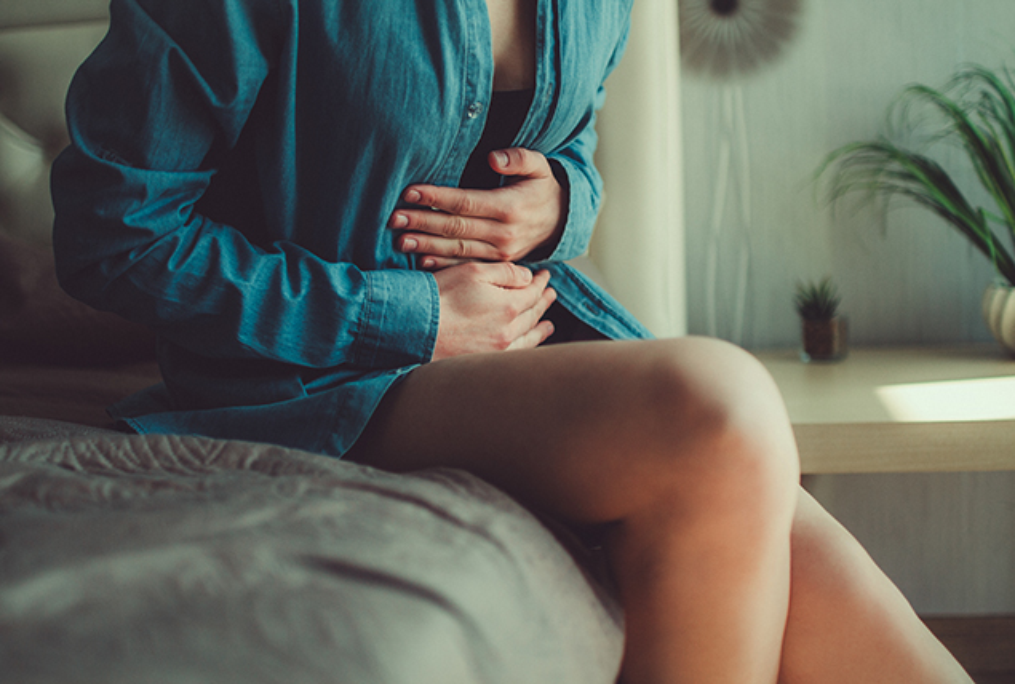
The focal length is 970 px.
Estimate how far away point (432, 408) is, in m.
0.70
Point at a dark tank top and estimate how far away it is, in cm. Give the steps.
Pixel: (488, 179)
Endpoints: (494, 93), (565, 339)
Span in pixels = sqrt((565 - 494)^2 + (339 - 93)^2) = 256 px
True span: about 23.0 cm
Distance from the camera = focal length * true span / span in pixels = 970 * 23.0 / 256 = 87.1 cm
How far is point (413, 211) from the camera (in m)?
0.82
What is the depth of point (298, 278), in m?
0.78
